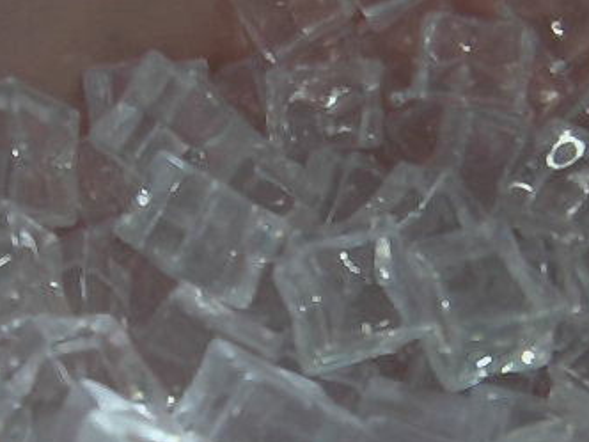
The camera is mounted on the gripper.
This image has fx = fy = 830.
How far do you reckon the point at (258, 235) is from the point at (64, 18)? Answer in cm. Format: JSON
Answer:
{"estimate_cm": 6.3}
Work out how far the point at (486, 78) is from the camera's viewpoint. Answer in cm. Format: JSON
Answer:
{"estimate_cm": 20.8}
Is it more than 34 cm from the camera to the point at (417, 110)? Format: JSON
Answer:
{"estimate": false}
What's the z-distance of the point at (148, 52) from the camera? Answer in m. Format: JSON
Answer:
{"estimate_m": 0.196}
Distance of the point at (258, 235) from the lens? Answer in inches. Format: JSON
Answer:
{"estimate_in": 7.1}
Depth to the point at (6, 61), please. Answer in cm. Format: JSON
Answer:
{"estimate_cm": 17.1}
